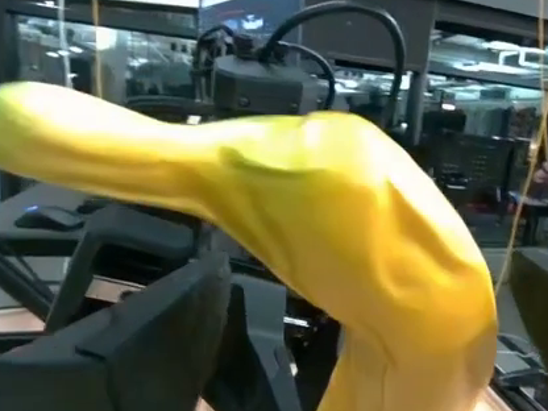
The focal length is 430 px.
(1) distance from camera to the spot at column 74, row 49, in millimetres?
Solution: 3139 millimetres
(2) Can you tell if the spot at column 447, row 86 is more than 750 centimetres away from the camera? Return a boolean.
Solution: false
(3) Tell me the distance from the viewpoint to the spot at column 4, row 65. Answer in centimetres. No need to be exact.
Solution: 314 centimetres
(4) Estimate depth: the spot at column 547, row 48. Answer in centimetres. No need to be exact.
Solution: 314 centimetres
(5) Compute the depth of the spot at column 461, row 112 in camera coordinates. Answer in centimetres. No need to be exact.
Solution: 334 centimetres
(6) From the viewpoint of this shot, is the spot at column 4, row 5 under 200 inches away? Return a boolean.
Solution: true
